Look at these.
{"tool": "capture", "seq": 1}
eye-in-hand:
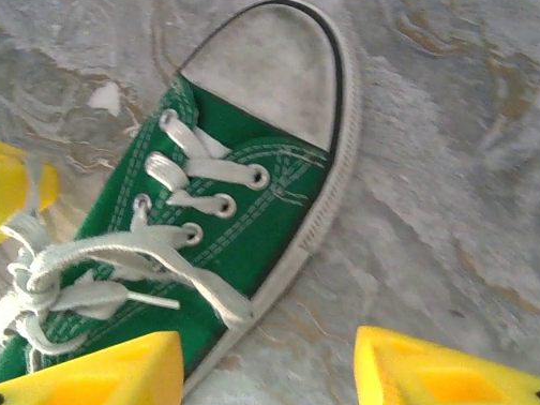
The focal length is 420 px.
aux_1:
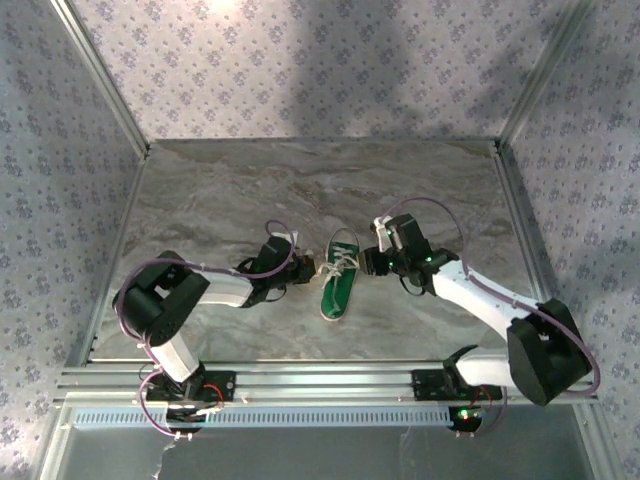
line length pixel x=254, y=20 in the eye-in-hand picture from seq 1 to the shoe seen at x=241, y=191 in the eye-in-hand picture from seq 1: 69 millimeters
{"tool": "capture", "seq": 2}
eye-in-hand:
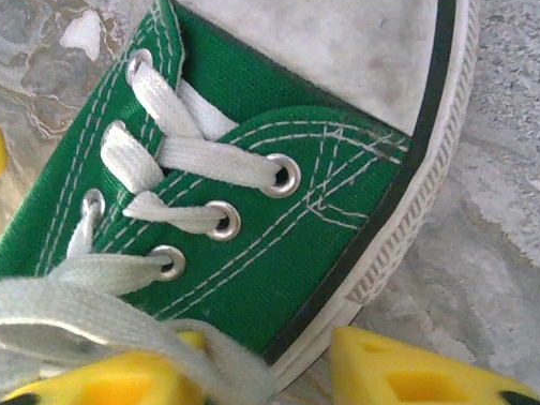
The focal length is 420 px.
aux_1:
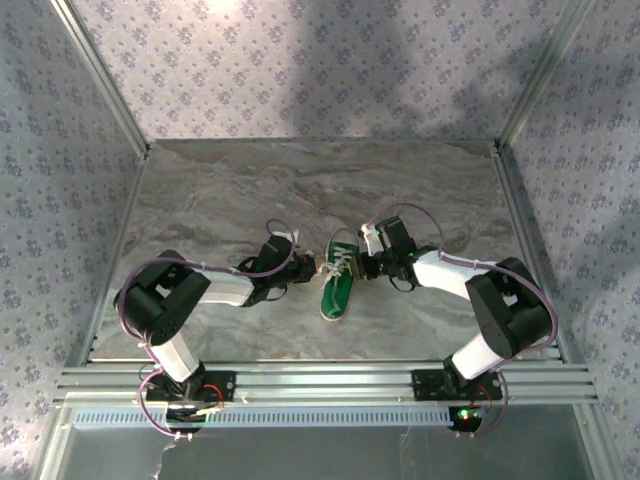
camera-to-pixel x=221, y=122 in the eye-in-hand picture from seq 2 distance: 92 millimeters
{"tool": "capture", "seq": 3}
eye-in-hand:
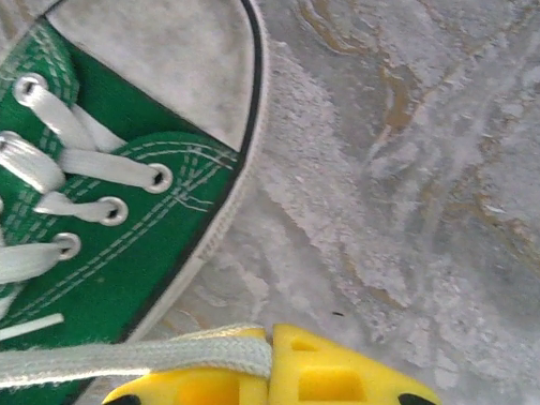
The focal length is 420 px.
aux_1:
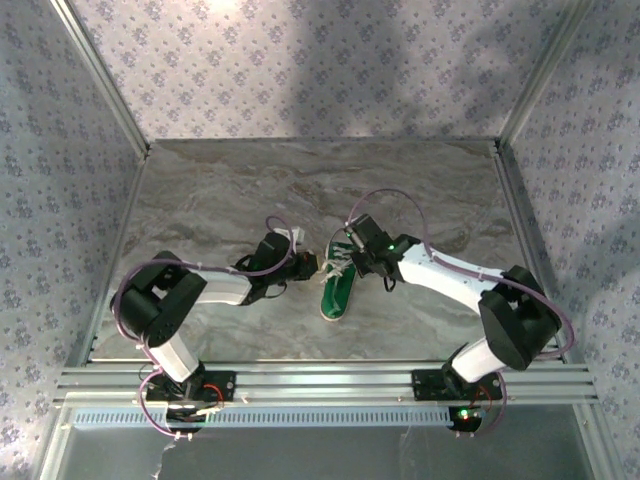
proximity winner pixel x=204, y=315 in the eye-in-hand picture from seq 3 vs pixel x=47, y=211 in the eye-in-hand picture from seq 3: pixel x=47, y=211 in the eye-in-hand picture from seq 3
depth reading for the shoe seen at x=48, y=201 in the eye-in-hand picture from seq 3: 113 millimeters
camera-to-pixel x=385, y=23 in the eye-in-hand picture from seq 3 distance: 188 millimeters
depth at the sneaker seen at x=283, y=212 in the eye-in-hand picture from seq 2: 90 millimeters
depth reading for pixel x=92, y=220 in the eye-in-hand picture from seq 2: 96 millimeters
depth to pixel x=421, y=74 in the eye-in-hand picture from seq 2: 84 millimeters
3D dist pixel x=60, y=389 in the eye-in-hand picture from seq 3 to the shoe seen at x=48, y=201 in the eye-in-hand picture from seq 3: 57 millimeters
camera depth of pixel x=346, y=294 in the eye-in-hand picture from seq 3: 176 millimeters
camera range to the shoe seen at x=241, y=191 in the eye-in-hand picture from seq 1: 159 millimeters
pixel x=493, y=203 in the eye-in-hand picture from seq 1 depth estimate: 169 millimeters
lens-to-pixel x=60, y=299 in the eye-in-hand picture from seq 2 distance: 69 millimeters
